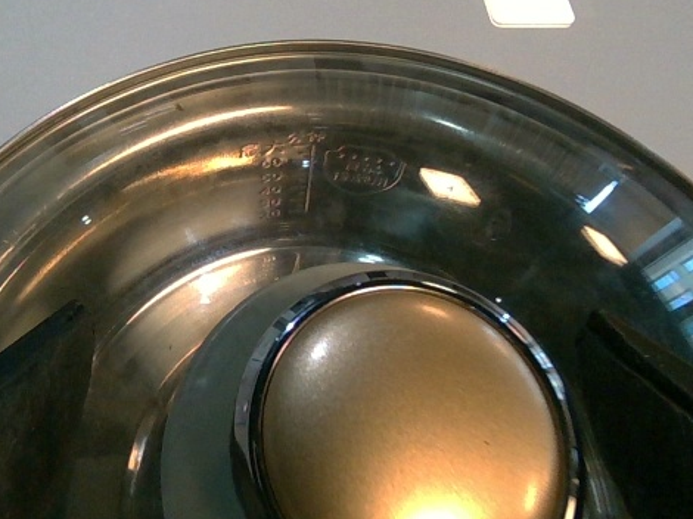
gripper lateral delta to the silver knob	right by 0.8 centimeters
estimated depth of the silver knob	7.5 centimeters
